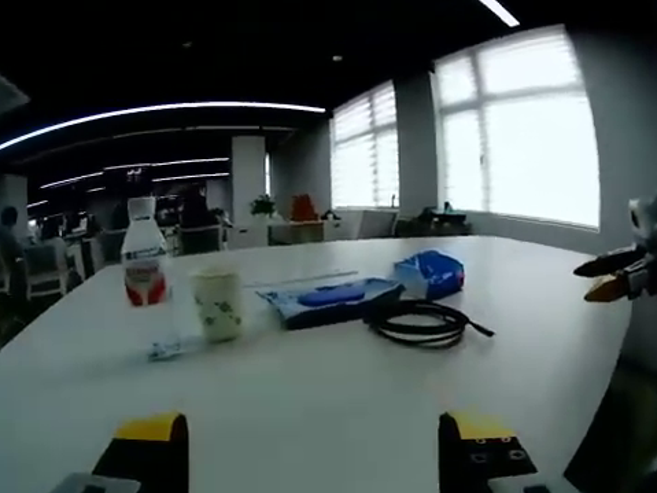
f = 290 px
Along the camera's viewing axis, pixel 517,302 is 0.4 metres out.
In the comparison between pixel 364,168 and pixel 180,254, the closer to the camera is pixel 180,254.
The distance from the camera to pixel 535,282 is 0.6 metres.
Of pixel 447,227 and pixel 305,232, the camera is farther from pixel 305,232.
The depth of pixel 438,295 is 0.5 metres.
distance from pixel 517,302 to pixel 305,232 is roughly 3.4 metres
